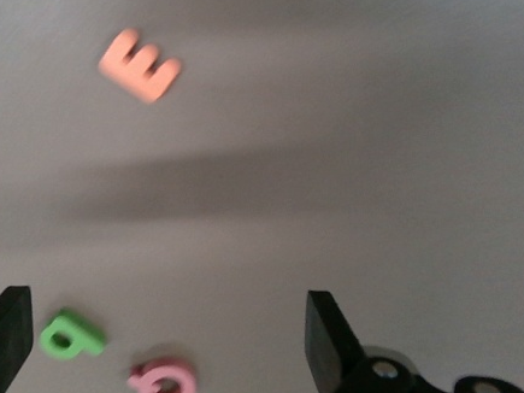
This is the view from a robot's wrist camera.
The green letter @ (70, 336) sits 26 cm from the camera.
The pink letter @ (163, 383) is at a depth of 27 cm.
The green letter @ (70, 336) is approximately 3 cm in width.
